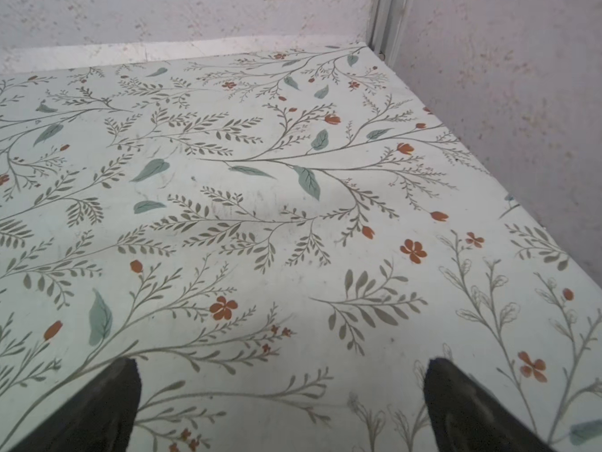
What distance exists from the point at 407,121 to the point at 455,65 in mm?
104

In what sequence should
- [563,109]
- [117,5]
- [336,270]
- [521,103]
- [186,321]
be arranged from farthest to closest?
[117,5] > [521,103] > [563,109] > [336,270] > [186,321]

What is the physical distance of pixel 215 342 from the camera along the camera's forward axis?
0.531 ft

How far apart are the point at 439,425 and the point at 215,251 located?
0.145 meters

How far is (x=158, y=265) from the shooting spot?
0.612 feet

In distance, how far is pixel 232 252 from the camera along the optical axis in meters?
0.196

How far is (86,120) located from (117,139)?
0.164 feet

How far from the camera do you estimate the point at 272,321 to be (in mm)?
171

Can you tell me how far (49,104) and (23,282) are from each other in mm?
208

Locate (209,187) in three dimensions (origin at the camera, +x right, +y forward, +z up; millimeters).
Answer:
(-72, 230, 29)

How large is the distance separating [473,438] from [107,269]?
0.195m

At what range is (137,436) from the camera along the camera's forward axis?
0.447 ft

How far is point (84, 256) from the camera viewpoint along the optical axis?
18.6 centimetres

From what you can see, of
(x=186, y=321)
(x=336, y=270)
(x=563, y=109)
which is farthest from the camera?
(x=563, y=109)

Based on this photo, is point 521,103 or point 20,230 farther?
point 521,103

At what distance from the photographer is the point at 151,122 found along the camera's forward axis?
0.276m

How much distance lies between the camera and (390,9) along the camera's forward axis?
0.397m

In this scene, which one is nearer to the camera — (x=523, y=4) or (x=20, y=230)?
(x=20, y=230)

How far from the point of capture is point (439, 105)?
0.369 meters

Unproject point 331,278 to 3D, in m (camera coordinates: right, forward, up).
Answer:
(0.018, 0.189, -0.030)

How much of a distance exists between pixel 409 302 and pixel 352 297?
34 millimetres

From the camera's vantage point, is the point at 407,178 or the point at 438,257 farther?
the point at 407,178

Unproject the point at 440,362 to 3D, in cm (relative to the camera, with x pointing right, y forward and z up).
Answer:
(4.1, 9.5, -3.8)
